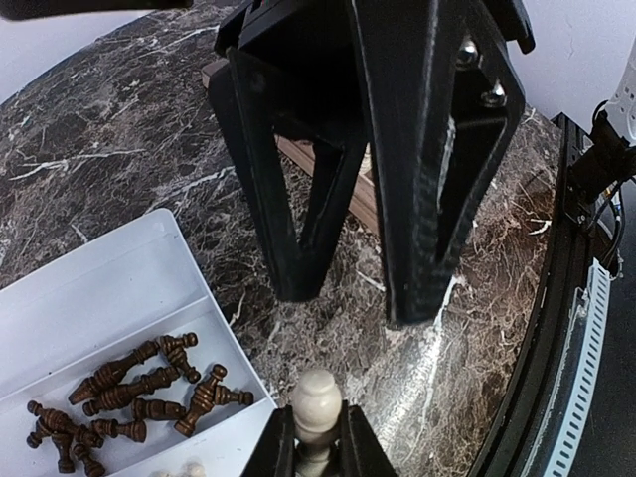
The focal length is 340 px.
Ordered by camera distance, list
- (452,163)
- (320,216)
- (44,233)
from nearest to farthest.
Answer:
(452,163)
(320,216)
(44,233)

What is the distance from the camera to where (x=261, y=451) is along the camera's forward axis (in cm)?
6.7

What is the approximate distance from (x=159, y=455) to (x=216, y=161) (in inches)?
10.41

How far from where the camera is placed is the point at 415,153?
6.2 centimetres

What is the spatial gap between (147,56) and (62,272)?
1.085ft

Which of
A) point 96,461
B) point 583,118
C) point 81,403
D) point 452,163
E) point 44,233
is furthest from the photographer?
point 583,118

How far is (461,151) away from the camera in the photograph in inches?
3.48

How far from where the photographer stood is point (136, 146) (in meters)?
0.317

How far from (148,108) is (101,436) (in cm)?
33.6

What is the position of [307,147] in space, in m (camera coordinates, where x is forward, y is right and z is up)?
(0.310, -0.002, 0.086)

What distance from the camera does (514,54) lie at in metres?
0.512

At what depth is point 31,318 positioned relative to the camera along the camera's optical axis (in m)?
0.217

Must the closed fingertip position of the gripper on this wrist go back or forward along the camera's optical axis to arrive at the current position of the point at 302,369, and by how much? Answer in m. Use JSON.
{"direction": "forward", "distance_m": 0.153}

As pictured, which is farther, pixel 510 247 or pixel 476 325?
pixel 510 247

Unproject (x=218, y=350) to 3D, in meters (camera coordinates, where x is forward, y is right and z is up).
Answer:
(0.238, -0.068, -0.082)

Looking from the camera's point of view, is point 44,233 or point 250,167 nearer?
point 250,167

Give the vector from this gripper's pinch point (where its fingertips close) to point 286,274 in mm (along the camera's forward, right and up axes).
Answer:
(13, -10, 43)

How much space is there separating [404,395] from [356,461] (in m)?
0.210

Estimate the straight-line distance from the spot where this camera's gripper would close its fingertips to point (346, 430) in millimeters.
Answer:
21

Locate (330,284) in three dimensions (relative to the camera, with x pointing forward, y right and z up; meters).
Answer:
(0.282, 0.017, -0.037)

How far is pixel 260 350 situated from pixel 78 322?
152mm

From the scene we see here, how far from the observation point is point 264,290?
0.885ft

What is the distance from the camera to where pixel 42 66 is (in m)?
0.372

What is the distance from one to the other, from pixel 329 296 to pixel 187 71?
335 millimetres

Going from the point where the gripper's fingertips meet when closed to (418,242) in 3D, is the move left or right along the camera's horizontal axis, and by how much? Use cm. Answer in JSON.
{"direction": "right", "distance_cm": 2.0}

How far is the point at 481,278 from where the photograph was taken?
1.009ft

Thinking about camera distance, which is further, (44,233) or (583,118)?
(583,118)
